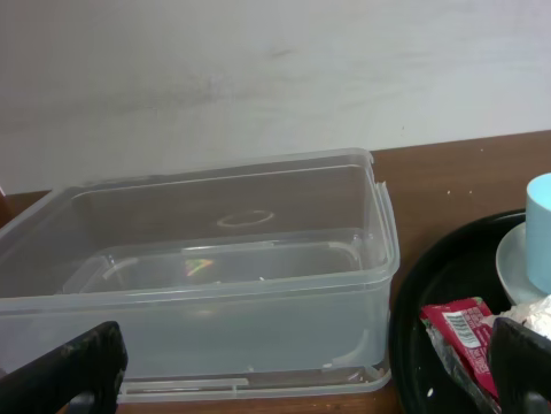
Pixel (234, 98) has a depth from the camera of 0.59 meters.
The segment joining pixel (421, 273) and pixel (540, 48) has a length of 0.44 meters.
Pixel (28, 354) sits 0.28 meters from the camera.
